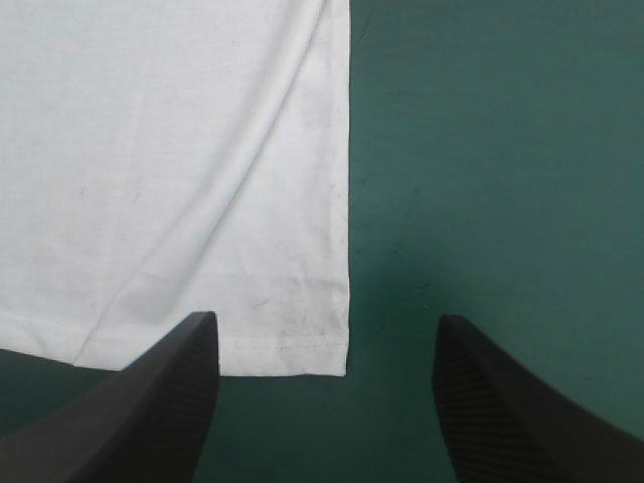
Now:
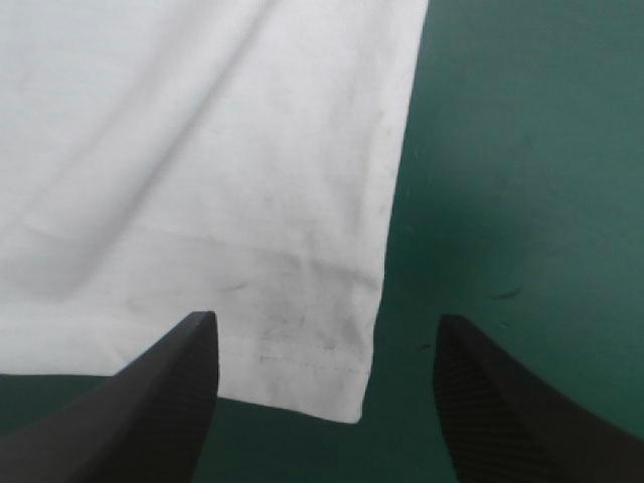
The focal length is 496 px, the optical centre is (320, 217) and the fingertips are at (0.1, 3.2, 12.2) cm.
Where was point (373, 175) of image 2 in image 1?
[334, 221]
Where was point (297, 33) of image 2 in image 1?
[283, 151]
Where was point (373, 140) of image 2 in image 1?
[331, 201]
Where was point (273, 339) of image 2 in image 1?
[287, 335]
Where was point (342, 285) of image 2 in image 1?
[325, 291]
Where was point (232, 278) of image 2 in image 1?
[260, 297]
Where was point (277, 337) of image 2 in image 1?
[289, 333]
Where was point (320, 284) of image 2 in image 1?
[312, 293]
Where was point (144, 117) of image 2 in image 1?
[203, 206]
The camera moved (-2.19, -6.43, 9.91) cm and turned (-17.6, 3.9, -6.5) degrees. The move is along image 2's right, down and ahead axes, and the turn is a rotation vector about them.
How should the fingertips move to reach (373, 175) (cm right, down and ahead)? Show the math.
Same point in image 1: (334, 221)
Lens distortion: small
With the camera's turn undone = (334, 221) rotated by (17.6, -3.9, 6.5) degrees = (308, 64)
Shift in y = 64 - 175 = -111 px
Pixels from centre = 64 - 217 = -153 px
Depth = (focal length × move down - pixels from centre × move ahead) / shift = (496 × (-6.43) - (-153) × 9.91) / (-111) = (-3189.28 - (-1516.23)) / (-111) = -1673.05 / (-111) = 15.1 cm
Right of the camera = (x - centre x) × depth / focal length = (373 - 320) × 15.1 / 496 = 1.6 cm
Down from the camera = (y - centre y) × depth / focal length = (175 - 217) × 15.1 / 496 = -1.3 cm
Offset = (right, down, depth) - fingertips = (1.6, -1.3, 15.1) - (0.1, 3.2, 12.2) = (1.5, -4.5, 2.9) cm
Would the fingertips close on that exact spot? no
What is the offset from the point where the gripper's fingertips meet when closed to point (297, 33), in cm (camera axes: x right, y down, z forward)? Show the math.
Same point in image 1: (283, 151)
Lens distortion: small
With the camera's turn undone = (283, 151) rotated by (17.6, -3.9, 6.5) degrees = (261, -23)
Shift in y = -23 - 33 = -56 px
Pixels from centre = -23 - 217 = -240 px
Depth = (focal length × move down - pixels from centre × move ahead) / shift = (496 × (-6.43) - (-240) × 9.91) / (-56) = (-3189.28 - (-2378.4)) / (-56) = -810.88 / (-56) = 14.5 cm
Right of the camera = (x - centre x) × depth / focal length = (297 - 320) × 14.5 / 496 = -0.7 cm
Down from the camera = (y - centre y) × depth / focal length = (33 - 217) × 14.5 / 496 = -5.4 cm
Offset = (right, down, depth) - fingertips = (-0.7, -5.4, 14.5) - (0.1, 3.2, 12.2) = (-0.8, -8.6, 2.3) cm
Would the fingertips close on that exact spot? no
